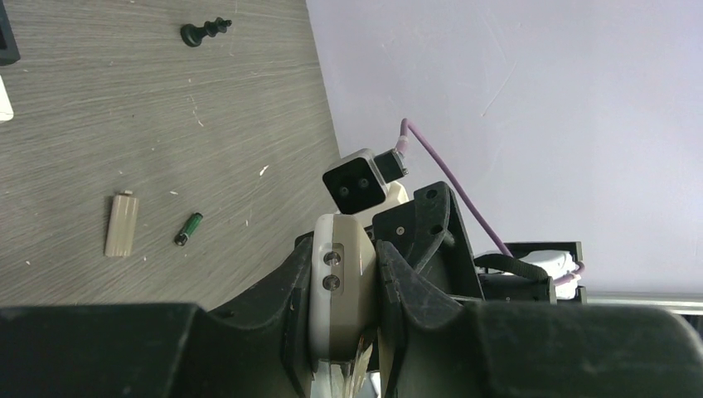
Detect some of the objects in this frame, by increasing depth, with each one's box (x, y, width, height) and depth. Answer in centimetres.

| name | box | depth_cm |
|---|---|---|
| white object | [0, 76, 13, 47] | 24.5 |
| black object | [322, 152, 64, 62] | 28.1 |
| black object | [374, 148, 34, 35] | 28.1 |
| white object | [104, 191, 34, 66] | 33.0 |
| green battery | [174, 212, 29, 34] | 39.8 |
| black object | [181, 17, 51, 30] | 41.9 |

